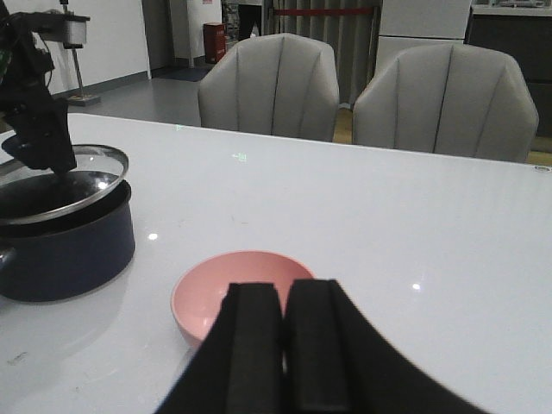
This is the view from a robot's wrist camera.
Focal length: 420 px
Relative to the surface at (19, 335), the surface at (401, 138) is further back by 0.875 m.
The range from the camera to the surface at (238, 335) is 0.086 m.
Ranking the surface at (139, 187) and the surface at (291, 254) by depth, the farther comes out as the surface at (139, 187).
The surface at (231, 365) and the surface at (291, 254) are 0.477 m apart.
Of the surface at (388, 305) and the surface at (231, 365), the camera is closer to the surface at (231, 365).
